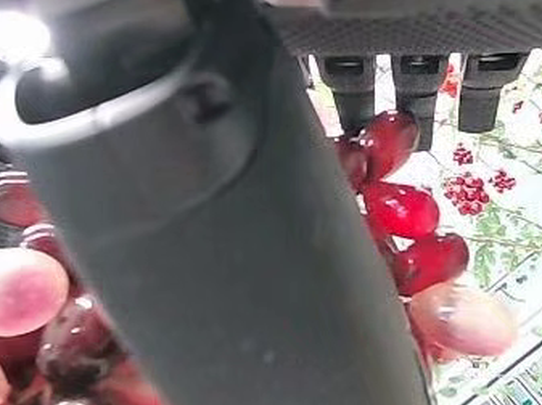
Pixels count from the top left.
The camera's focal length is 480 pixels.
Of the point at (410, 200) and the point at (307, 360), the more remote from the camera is the point at (410, 200).
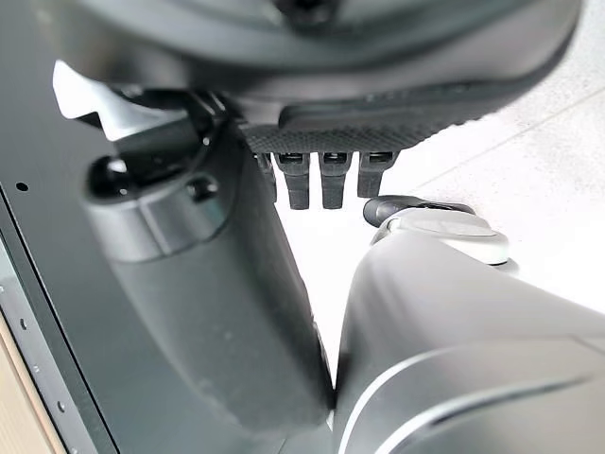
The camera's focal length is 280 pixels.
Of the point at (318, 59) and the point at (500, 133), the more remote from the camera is the point at (500, 133).
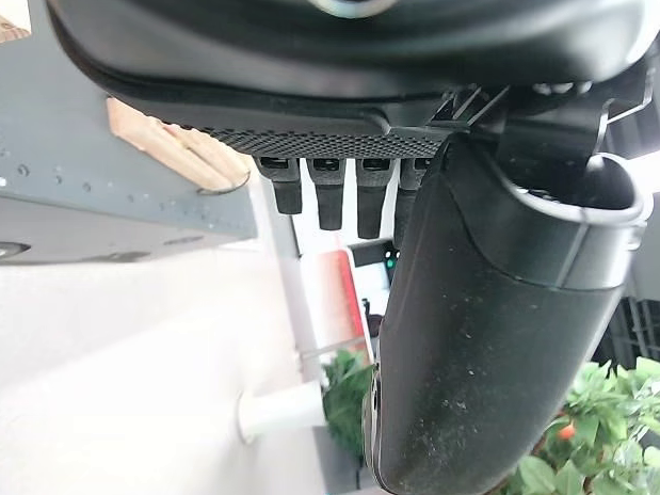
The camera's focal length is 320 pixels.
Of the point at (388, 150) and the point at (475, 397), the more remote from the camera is the point at (388, 150).
